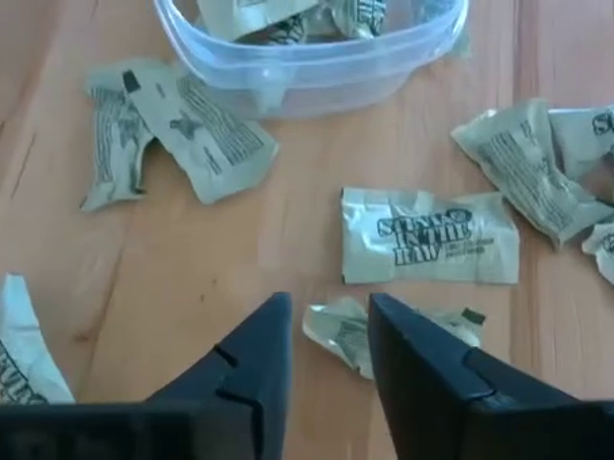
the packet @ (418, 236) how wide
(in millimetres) I'd say 30mm.
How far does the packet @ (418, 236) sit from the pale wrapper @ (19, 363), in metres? Best guess: 0.129m.
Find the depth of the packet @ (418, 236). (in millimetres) 150mm.
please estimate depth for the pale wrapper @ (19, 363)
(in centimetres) Around 12.5cm.
